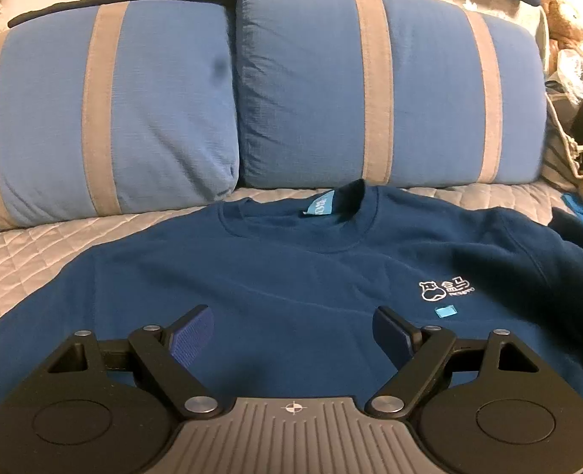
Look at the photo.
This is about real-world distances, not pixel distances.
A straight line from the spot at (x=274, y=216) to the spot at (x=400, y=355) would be 27.1 cm long.
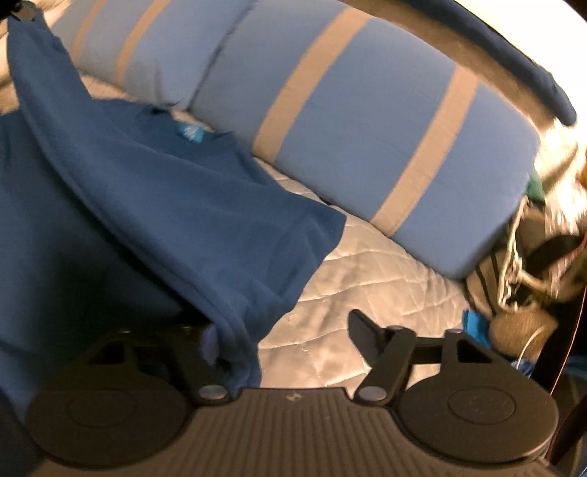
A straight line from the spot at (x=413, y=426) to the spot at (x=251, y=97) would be 44.2 cm long.
